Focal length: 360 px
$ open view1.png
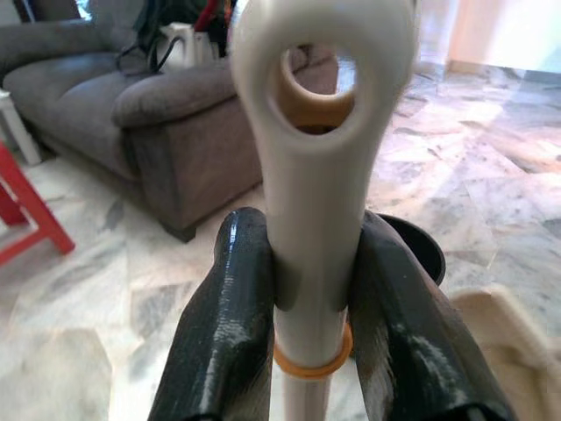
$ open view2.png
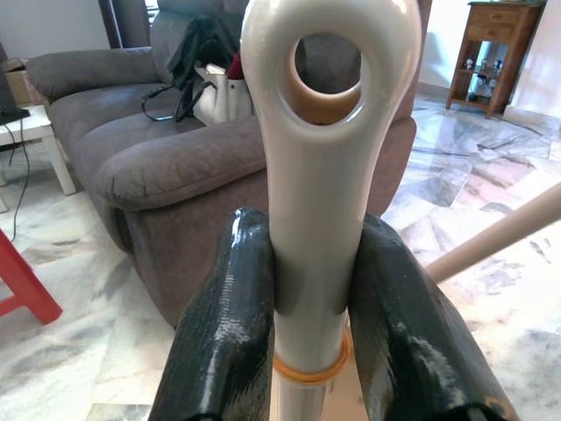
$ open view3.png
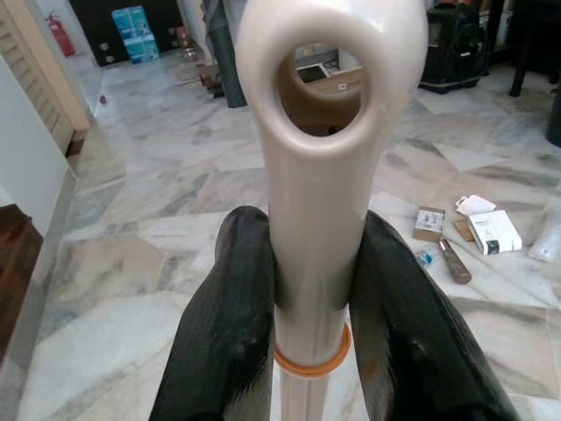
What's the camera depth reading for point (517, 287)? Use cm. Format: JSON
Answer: {"value_cm": 95.6}
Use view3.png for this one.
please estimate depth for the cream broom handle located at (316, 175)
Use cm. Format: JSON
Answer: {"value_cm": 6.3}
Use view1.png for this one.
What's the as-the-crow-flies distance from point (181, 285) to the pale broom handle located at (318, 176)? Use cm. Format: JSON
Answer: {"value_cm": 110.0}
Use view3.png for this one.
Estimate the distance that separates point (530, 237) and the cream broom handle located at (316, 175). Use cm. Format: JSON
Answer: {"value_cm": 126.2}
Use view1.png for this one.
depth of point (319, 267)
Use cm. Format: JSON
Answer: {"value_cm": 7.7}
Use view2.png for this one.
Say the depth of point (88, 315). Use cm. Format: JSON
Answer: {"value_cm": 105.5}
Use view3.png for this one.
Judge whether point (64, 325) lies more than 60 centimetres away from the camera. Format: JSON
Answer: {"value": true}
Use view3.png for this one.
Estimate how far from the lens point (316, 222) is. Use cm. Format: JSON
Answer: {"value_cm": 7.0}
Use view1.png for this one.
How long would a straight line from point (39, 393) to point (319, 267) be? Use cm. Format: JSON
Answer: {"value_cm": 105.2}
